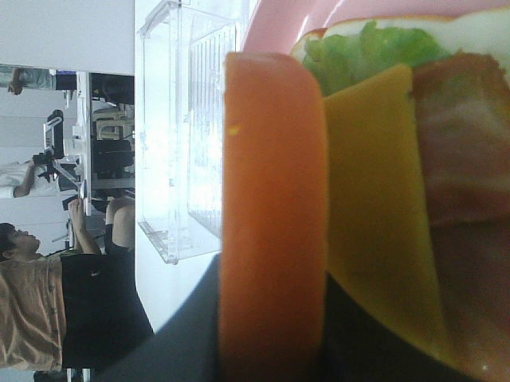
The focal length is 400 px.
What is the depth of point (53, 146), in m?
2.08
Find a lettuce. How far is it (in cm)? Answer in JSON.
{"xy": [340, 61], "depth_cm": 14.2}
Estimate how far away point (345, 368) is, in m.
0.06
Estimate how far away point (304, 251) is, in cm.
7.0
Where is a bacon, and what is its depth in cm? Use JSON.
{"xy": [460, 91], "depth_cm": 10.3}
